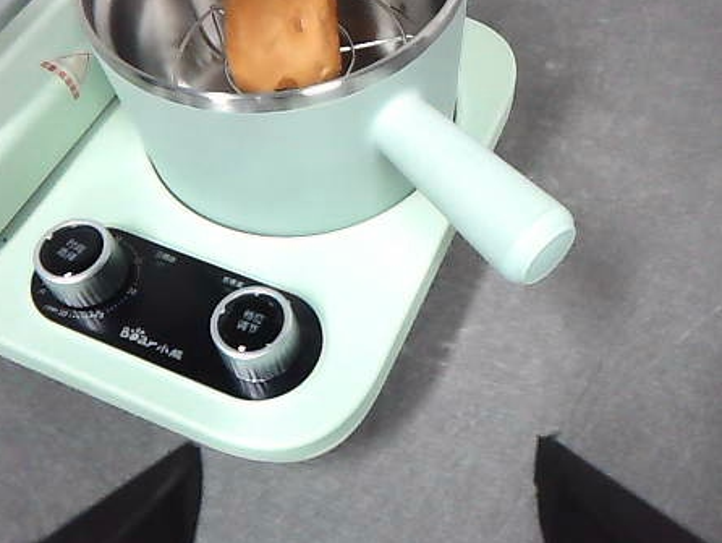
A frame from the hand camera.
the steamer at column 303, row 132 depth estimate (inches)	10.7
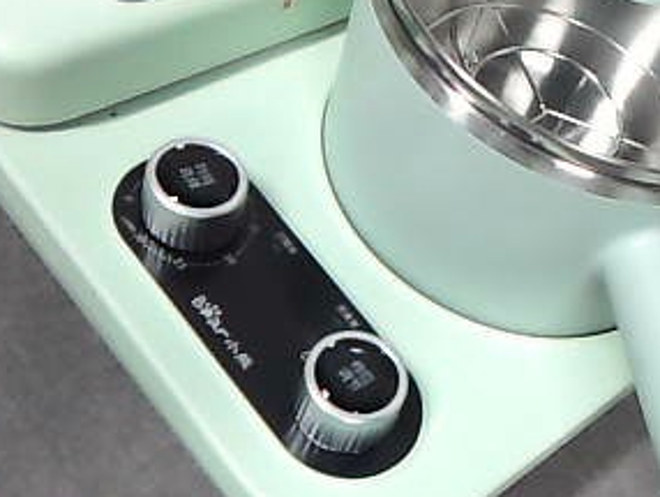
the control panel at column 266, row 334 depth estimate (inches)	13.3
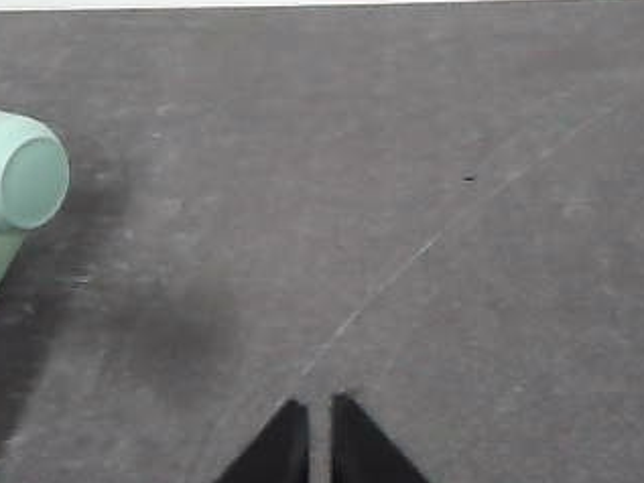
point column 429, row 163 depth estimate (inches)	19.0
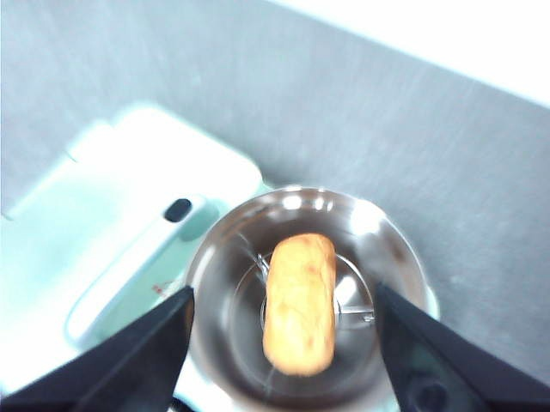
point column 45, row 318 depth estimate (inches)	11.3
